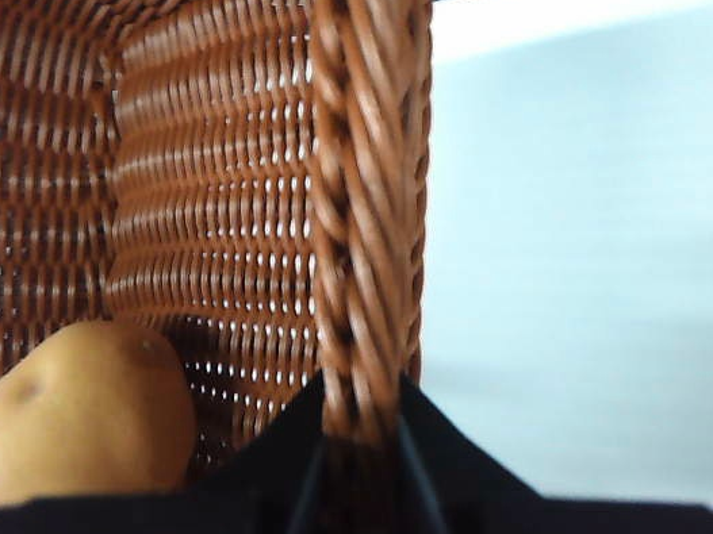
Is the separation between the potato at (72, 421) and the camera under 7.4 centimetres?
No
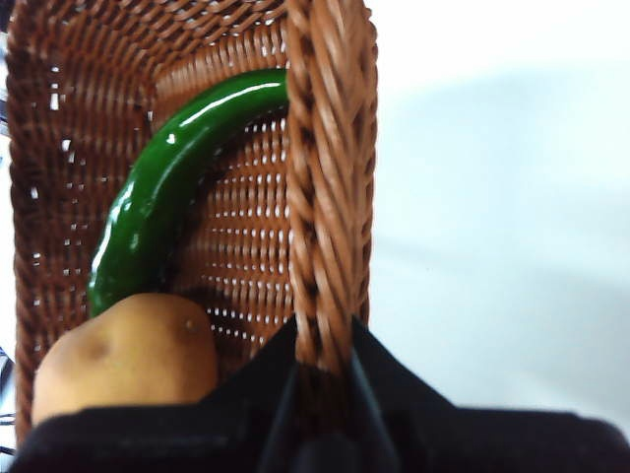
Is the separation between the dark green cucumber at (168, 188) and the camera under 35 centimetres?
Yes
